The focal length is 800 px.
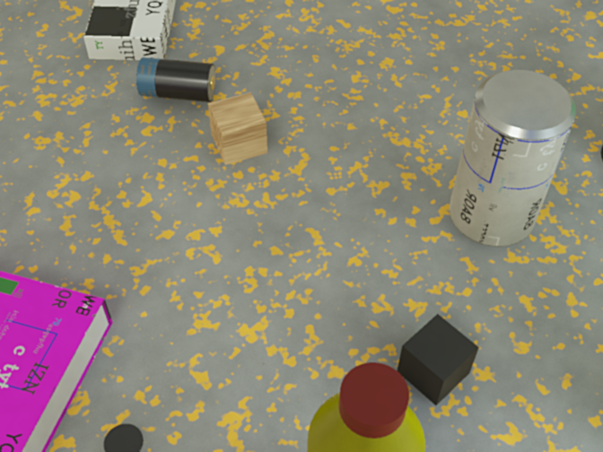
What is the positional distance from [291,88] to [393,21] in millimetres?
137

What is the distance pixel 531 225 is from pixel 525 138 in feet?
0.35

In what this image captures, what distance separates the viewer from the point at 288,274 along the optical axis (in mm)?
586

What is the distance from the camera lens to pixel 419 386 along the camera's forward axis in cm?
52.4

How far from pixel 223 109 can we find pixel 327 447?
0.34m

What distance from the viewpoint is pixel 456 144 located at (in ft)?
2.19

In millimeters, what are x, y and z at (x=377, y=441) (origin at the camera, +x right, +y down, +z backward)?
(33, 95, -353)

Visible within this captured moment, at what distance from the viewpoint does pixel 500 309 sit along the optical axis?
568mm

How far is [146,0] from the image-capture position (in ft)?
2.44

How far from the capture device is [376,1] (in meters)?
0.79

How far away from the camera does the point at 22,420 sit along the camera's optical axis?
48.2 centimetres

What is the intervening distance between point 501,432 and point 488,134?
7.56 inches

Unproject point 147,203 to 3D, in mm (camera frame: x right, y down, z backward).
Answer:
(-119, -18, -627)

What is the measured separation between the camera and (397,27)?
30.04 inches

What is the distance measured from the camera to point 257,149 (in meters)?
0.65

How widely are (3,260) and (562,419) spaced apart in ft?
1.33

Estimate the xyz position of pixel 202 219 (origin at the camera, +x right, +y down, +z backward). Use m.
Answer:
(-0.076, -0.005, -0.617)
